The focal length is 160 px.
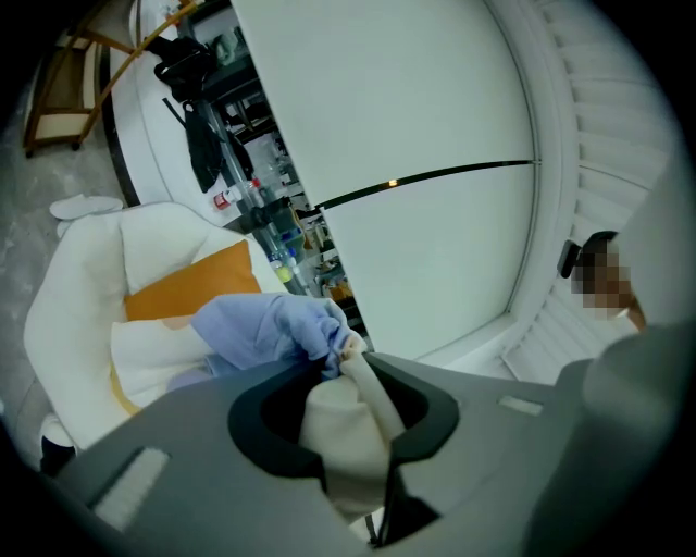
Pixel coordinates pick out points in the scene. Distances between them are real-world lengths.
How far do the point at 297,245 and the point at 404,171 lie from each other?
0.991 meters

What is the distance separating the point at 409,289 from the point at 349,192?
70.1 centimetres

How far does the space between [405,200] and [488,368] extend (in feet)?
8.902

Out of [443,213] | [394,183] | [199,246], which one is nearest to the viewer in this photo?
[199,246]

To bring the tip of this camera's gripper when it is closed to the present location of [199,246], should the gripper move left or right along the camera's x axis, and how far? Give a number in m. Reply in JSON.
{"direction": "left", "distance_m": 0.397}

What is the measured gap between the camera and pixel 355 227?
0.767 meters

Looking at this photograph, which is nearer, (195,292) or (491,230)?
(195,292)

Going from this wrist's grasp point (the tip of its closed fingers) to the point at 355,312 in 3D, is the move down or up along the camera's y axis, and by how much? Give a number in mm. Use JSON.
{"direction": "down", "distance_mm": 211}

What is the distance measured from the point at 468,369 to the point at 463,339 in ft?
2.132

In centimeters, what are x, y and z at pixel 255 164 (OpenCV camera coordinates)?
(-64.2, -78.6, 93.4)

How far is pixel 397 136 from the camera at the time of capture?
0.574 m

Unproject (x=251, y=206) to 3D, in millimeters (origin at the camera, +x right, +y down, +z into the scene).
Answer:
(-507, -378, 770)

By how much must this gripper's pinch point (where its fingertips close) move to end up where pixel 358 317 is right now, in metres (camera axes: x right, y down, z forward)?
(0.075, 0.235, 1.040)

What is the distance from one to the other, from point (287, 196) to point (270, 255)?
1.852 feet

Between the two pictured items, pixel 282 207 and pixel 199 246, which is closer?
pixel 199 246

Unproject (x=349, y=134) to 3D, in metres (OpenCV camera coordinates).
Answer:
(0.012, -0.583, 0.549)

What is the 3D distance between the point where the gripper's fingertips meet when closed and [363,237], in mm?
735

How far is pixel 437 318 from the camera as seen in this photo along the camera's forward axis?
1.252m

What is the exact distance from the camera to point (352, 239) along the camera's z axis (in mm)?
795

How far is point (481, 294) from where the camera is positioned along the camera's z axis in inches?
48.38

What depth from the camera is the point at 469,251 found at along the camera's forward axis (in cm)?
96.3

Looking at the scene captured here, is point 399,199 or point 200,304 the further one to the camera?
point 399,199

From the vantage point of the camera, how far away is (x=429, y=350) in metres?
1.518

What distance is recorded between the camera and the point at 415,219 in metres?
0.794

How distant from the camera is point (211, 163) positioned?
45.8 cm

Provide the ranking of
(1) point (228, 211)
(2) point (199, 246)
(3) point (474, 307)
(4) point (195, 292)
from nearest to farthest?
(4) point (195, 292) < (2) point (199, 246) < (1) point (228, 211) < (3) point (474, 307)

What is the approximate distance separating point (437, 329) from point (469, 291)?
437mm
